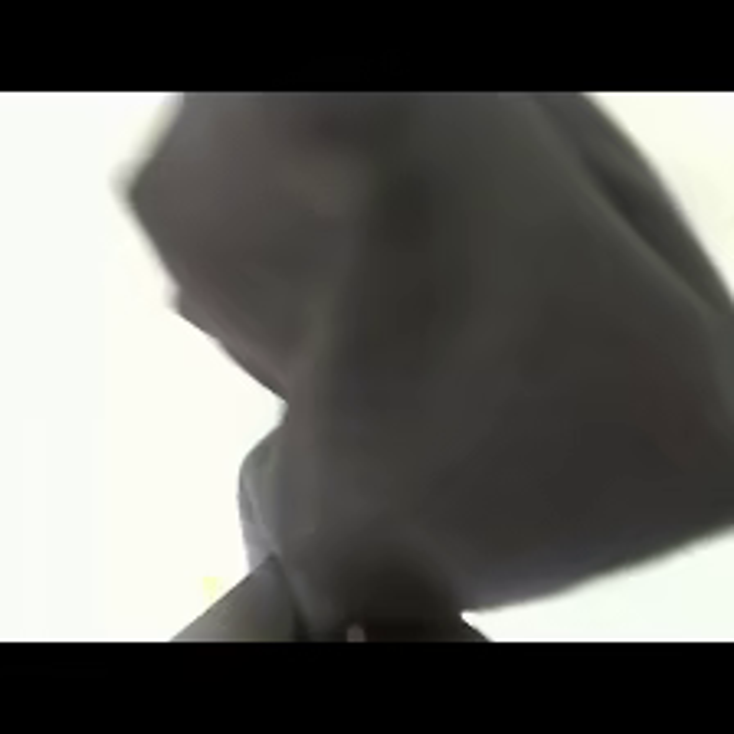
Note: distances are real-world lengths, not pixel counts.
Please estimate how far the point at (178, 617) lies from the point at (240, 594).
43.6 cm
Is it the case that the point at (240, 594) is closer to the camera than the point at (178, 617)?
yes
